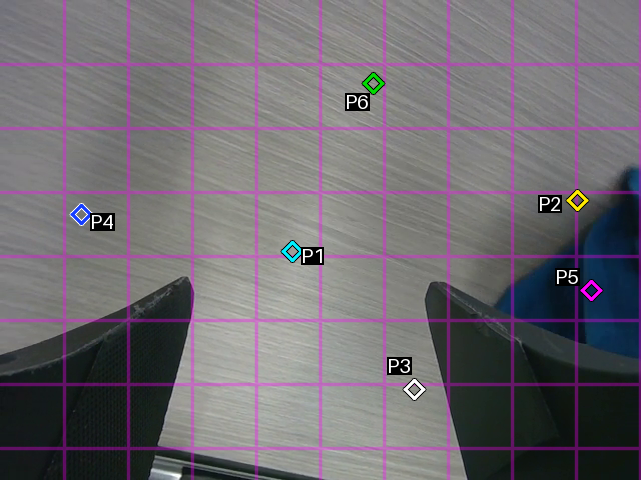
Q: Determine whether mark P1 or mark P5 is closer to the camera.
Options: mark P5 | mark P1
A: mark P1
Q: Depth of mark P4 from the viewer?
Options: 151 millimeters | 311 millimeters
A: 311 millimeters
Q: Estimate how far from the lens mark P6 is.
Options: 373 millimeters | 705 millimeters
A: 373 millimeters
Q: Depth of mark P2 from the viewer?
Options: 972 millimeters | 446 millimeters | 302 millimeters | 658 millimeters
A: 446 millimeters
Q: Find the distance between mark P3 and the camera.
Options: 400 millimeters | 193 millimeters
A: 400 millimeters
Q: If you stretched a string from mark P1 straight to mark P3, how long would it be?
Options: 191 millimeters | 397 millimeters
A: 191 millimeters
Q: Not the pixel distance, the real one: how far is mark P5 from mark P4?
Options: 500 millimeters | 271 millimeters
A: 500 millimeters
